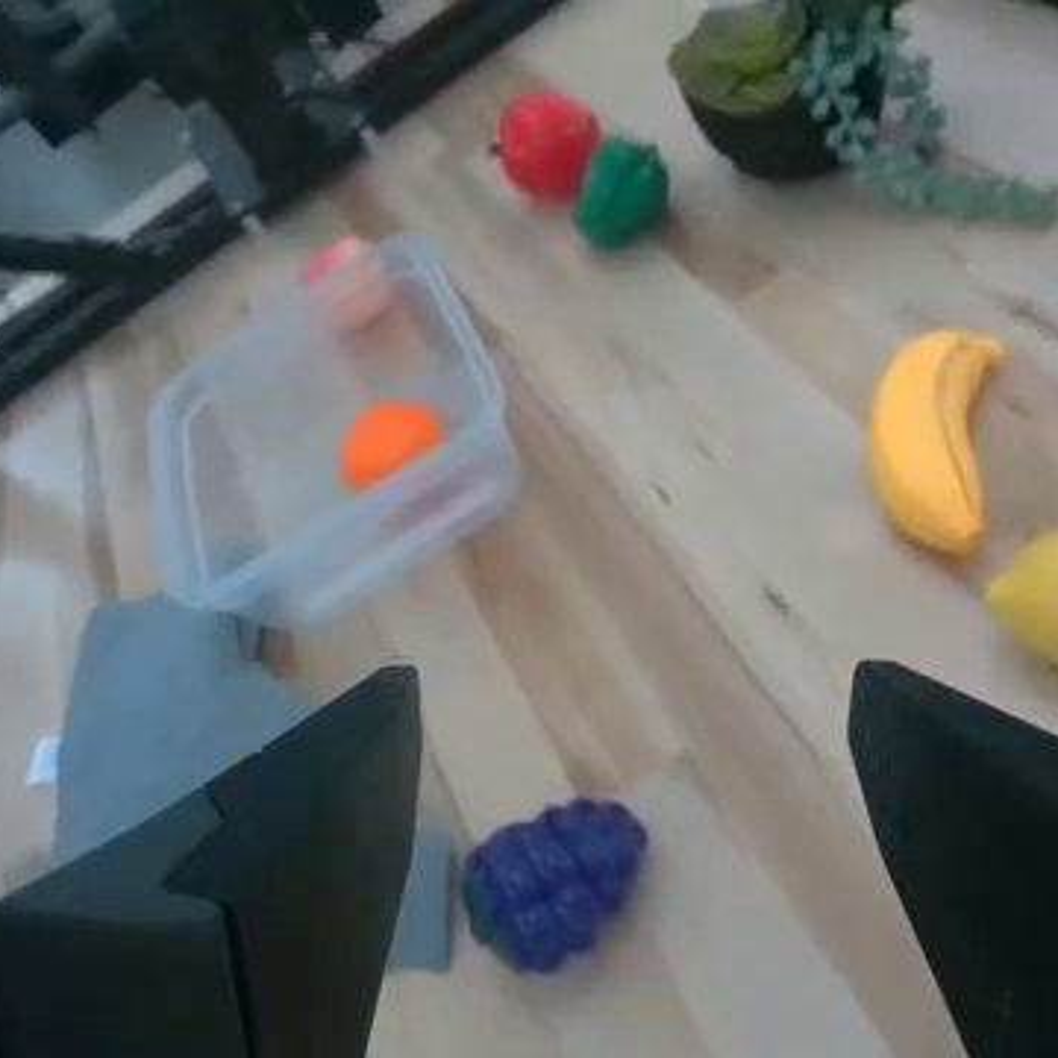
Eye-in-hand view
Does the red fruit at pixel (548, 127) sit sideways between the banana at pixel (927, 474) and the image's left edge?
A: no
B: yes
B: yes
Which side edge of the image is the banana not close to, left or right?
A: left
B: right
A: left
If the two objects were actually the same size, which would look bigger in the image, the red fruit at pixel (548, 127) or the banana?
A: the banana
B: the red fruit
A: the banana
